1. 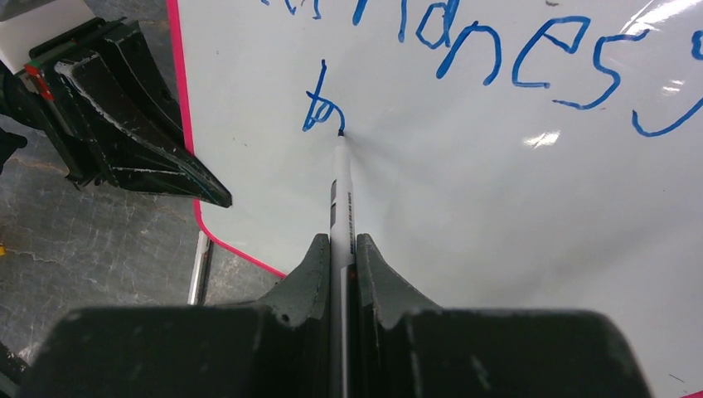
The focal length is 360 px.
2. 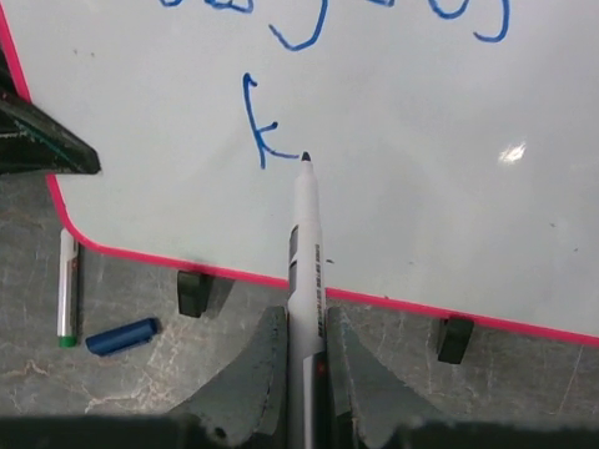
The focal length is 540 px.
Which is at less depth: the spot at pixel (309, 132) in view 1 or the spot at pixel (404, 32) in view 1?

The spot at pixel (404, 32) in view 1

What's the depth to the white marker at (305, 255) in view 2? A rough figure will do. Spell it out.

Fifteen centimetres

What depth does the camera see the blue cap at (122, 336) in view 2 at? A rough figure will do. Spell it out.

Thirty-three centimetres

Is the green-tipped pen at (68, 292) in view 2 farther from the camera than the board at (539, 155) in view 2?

Yep

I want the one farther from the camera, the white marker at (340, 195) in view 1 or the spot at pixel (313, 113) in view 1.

The spot at pixel (313, 113) in view 1

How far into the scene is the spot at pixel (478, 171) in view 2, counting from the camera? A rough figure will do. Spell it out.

Twenty-four centimetres

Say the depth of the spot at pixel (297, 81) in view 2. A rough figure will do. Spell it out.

Twenty-four centimetres

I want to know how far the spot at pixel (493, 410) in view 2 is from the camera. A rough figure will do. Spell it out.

Thirty-one centimetres

